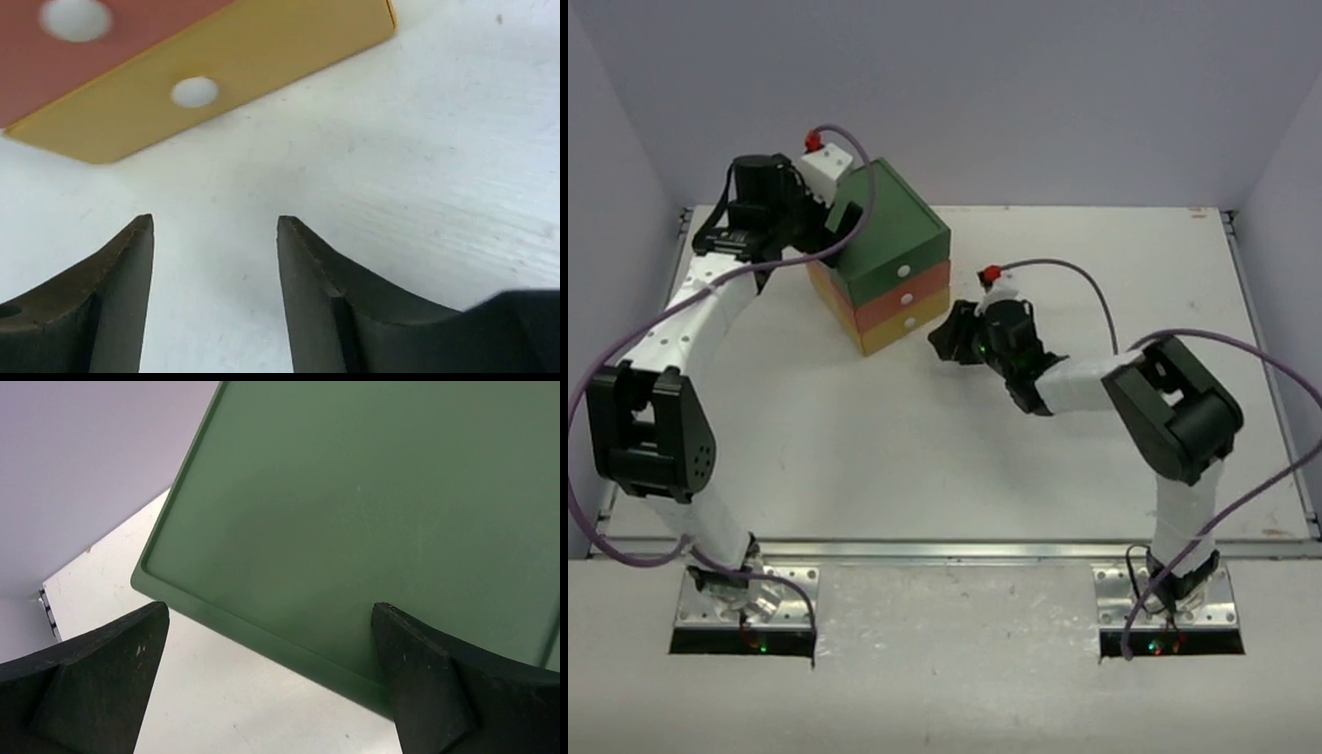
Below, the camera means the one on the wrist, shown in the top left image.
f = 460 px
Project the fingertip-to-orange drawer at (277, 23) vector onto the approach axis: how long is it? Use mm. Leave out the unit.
83
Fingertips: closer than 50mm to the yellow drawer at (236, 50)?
No.
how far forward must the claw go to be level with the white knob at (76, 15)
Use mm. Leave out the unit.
55
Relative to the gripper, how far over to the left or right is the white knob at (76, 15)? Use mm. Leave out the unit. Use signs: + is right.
-45
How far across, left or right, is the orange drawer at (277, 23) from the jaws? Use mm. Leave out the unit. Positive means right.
+27
